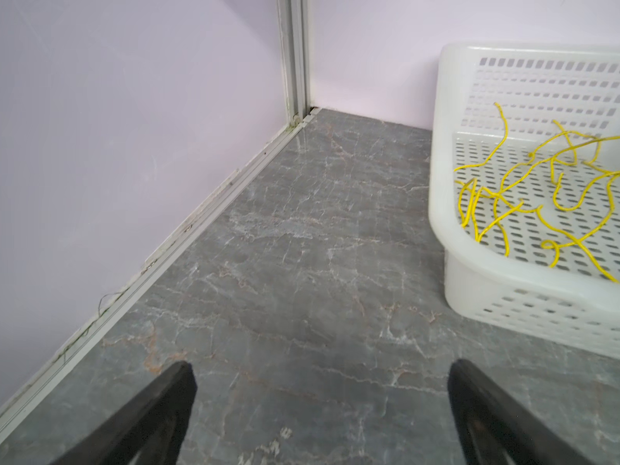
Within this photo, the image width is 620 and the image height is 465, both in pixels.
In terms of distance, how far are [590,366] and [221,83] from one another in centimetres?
43.3

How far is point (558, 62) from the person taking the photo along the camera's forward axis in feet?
0.933

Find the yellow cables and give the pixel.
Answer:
(556, 177)

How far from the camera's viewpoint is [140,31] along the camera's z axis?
0.232 meters

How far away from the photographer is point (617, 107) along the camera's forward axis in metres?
0.278

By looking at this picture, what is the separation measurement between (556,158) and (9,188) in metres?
0.541

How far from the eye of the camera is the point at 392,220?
0.277 metres

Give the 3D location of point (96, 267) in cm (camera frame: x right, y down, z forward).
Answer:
(-20.2, 3.1, 25.4)

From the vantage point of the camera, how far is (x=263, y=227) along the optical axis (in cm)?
28.3

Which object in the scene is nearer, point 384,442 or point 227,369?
point 384,442

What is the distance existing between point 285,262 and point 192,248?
0.099 m

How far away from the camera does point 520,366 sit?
0.185 m

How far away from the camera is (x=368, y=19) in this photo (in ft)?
1.221

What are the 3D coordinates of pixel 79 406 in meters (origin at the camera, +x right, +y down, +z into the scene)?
(-0.159, 0.112, 0.187)

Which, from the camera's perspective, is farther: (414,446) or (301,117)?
(301,117)

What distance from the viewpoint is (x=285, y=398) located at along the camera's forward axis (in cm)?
18.2

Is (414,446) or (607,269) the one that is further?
(607,269)

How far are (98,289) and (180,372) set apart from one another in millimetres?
234
